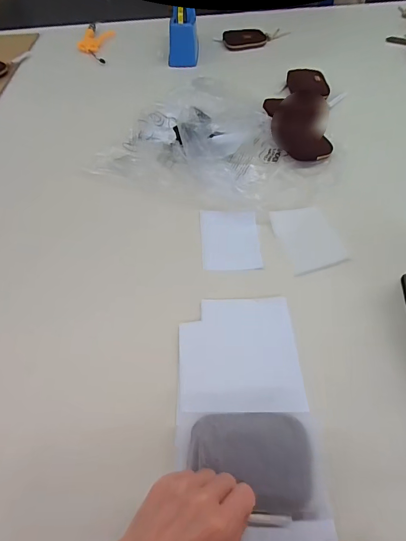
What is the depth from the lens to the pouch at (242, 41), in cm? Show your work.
Edge pixels: (222, 41), (268, 37)
Physical span across the line of sight ≈ 12.8 cm
Span in pixels = sqrt((268 - 222)^2 + (41 - 37)^2) = 46 px
Focal length ≈ 350 px
Distance from the camera = focal length * physical span / span in pixels = 350 * 12.8 / 46 = 97.4 cm
